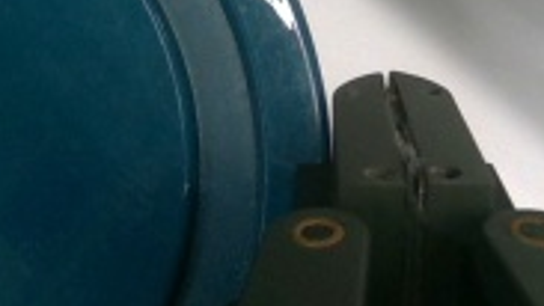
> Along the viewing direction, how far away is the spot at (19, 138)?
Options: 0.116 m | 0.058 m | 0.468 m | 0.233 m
0.116 m
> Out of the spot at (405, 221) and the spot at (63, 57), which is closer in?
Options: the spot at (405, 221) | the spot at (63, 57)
the spot at (405, 221)
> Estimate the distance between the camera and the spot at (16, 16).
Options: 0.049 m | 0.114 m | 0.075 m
0.114 m
